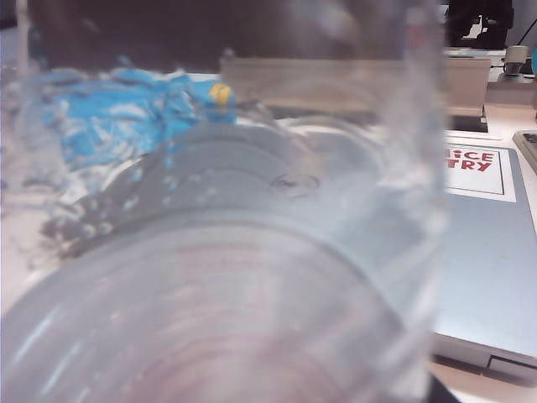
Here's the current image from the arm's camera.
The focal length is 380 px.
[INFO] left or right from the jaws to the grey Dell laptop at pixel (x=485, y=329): Right.
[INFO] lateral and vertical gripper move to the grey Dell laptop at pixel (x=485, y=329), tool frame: 0.104 m right and 0.059 m down.
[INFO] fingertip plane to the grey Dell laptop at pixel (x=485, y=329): 0.057 m.
